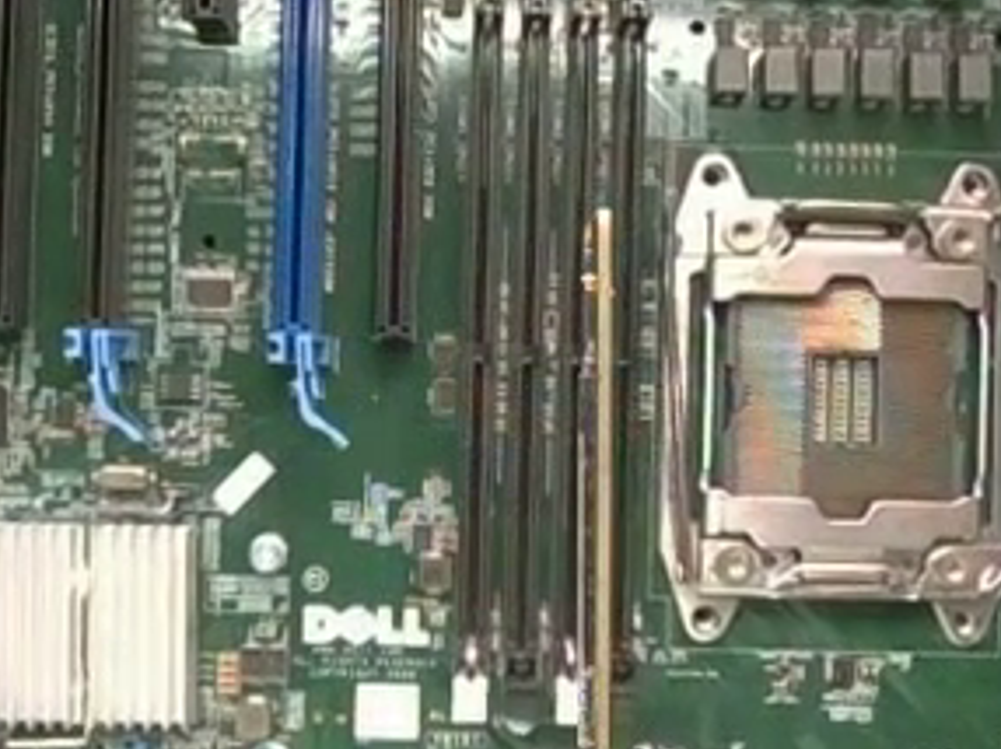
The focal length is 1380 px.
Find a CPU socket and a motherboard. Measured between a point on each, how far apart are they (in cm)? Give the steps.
CPU socket: at (845, 365), depth ~ 29.4 cm
Motherboard: at (540, 320), depth ~ 29.2 cm
Offset across the image ~ 6.6 cm
Depth offset = 29.4 - 29.2 = 0.2 cm
Total distance = sqrt(offset across the image**2 + depth offset**2) = sqrt(6.6**2 + 0.2**2) = 6.6 cm
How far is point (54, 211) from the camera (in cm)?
29.2
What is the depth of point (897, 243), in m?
0.29
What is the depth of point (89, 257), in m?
0.29
